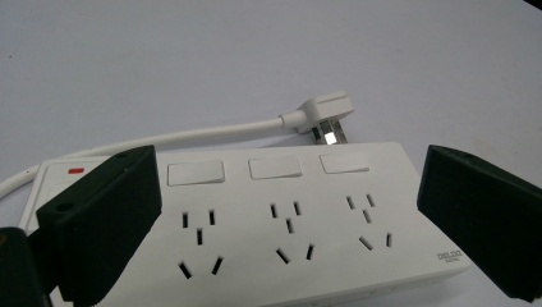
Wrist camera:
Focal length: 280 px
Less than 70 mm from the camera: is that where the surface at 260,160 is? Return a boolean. false
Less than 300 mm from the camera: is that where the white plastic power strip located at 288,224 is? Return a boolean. true
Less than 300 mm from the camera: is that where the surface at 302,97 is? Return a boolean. true
